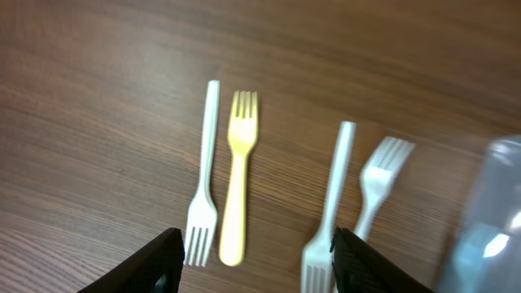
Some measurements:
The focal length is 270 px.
1. How long is a straight line from the fingertips to the white utensil handle at pixel column 346, row 134 in millimeters? No need to be exact. Don't use digits.
one hundred seventy-nine millimetres
2. how far left or right do the fingers have to go to be in line with the white fork at pixel column 201, row 223
Answer in millimeters. No need to be exact. Don't use digits.
fifty-six millimetres to the left
